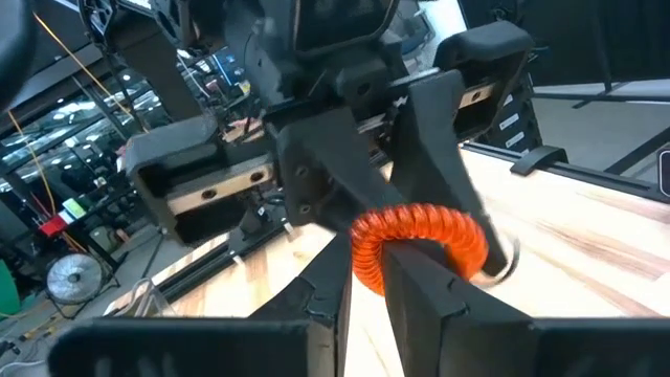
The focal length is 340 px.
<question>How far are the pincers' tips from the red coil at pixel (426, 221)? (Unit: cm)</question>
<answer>Looks like 2 centimetres.</answer>
